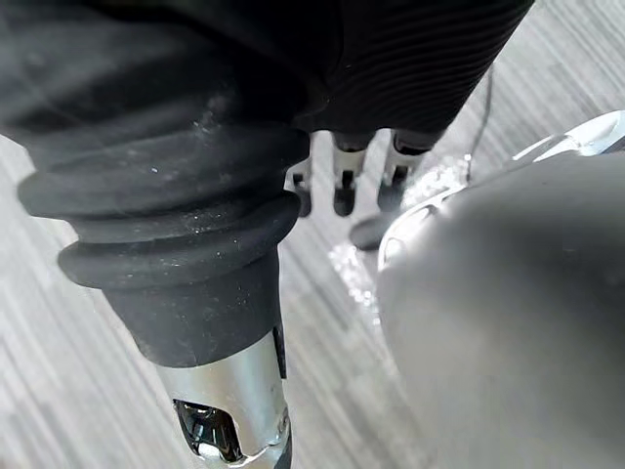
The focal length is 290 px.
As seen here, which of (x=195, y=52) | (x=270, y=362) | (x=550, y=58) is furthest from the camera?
(x=550, y=58)

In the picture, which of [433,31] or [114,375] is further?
[114,375]

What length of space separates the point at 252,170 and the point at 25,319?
923mm

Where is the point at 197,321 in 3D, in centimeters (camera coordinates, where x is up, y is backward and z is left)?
(-1.5, -6.1, 2.2)

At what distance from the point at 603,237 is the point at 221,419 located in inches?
6.21

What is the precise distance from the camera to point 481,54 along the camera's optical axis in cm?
9.2

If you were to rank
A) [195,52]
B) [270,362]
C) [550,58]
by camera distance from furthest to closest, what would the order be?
[550,58] → [270,362] → [195,52]

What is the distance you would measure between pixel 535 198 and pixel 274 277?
0.15 m

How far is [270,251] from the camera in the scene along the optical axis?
0.07m

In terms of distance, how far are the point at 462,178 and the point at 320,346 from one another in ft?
1.41

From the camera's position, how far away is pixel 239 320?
0.06m

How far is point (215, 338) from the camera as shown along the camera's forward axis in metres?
0.06

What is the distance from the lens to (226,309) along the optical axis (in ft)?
0.20

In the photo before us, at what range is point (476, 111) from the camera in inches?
22.40

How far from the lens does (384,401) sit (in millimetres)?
583

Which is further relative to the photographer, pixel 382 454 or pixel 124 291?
pixel 382 454

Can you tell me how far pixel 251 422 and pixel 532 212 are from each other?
16.2 cm

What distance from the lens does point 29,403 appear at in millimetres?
699

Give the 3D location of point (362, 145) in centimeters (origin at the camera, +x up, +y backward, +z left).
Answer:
(5.3, -15.4, -3.0)

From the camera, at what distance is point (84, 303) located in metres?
0.67

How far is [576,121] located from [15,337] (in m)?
1.30

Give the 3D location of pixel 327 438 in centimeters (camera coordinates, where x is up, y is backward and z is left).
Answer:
(-38.4, -59.8, -4.5)

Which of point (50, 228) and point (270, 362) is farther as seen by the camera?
point (50, 228)
